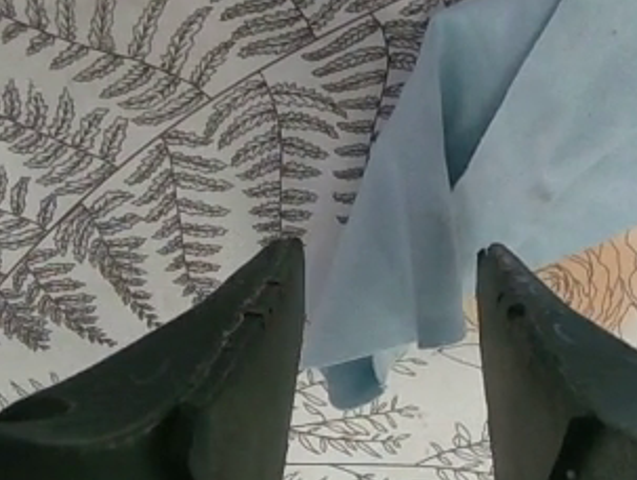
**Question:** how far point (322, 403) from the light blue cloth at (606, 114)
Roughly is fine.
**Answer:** 4 in

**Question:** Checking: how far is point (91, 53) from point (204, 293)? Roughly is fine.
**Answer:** 2 in

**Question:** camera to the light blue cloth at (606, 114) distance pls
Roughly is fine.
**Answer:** 6 in

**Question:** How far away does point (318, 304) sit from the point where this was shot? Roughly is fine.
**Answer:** 7 in

